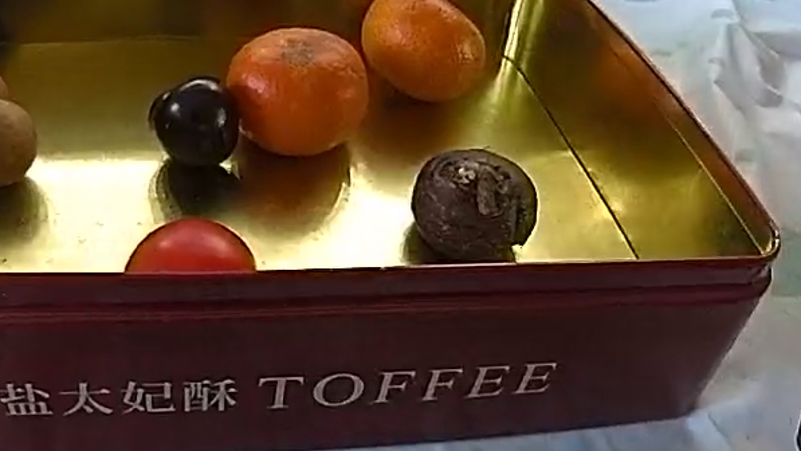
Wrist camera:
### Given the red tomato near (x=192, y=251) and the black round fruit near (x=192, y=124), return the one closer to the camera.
red tomato

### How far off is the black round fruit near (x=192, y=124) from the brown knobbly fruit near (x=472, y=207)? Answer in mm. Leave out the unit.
79

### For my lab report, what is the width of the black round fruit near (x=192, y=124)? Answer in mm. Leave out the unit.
23

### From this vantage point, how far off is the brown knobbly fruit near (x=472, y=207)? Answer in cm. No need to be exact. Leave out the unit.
21

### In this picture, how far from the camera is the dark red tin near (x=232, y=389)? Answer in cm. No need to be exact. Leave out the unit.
15

